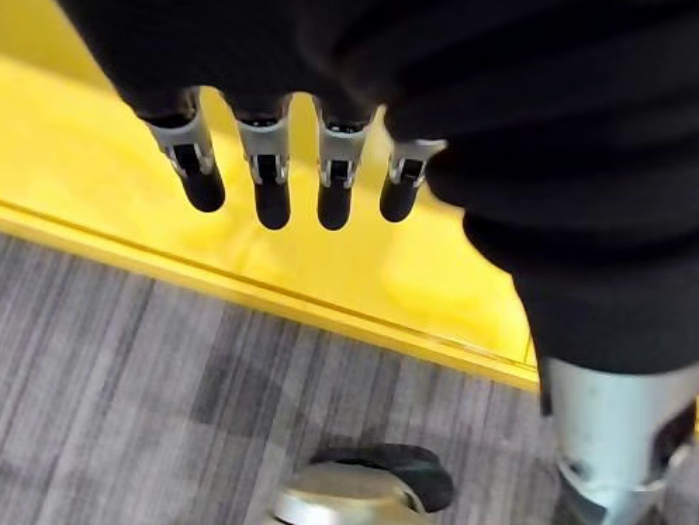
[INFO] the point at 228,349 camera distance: 58 centimeters
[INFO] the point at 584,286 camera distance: 6 centimeters
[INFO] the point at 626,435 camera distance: 8 centimeters
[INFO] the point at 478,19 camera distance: 5 centimeters
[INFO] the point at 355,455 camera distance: 58 centimeters
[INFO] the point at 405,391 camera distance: 61 centimeters
